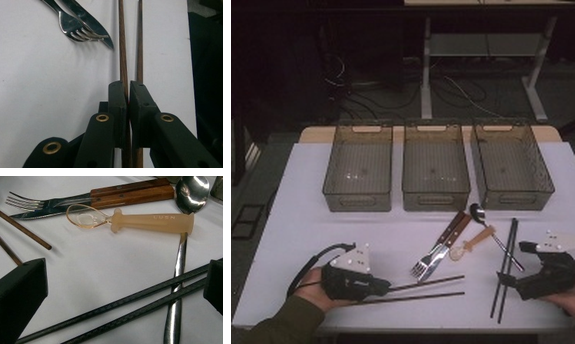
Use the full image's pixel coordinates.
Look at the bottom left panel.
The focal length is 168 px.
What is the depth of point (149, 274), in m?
0.142
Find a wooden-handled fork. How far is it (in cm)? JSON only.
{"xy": [26, 202], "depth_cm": 23.0}
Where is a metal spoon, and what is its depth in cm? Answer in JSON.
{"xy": [191, 188], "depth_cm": 17.7}
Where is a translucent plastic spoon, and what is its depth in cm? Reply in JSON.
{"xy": [153, 221], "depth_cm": 16.0}
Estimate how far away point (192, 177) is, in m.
0.181
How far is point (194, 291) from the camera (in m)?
0.129
